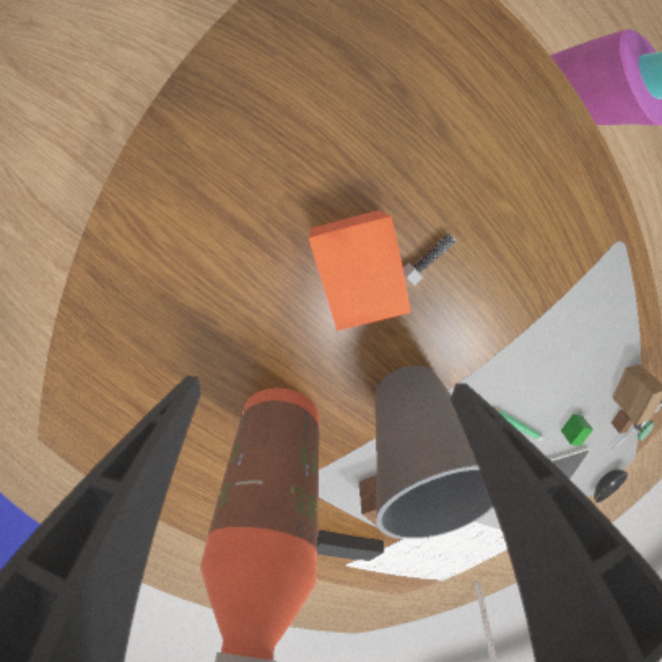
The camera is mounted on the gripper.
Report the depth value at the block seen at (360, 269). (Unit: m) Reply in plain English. From the lens, the block seen at (360, 269) is about 0.162 m away.
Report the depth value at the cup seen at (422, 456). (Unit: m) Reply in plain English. From the lens, the cup seen at (422, 456) is about 0.147 m away.
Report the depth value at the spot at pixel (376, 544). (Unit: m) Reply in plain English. From the lens, the spot at pixel (376, 544) is about 0.361 m away.
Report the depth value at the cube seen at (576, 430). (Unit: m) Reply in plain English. From the lens, the cube seen at (576, 430) is about 0.261 m away.
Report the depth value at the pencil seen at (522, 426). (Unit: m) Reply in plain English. From the lens, the pencil seen at (522, 426) is about 0.264 m away.
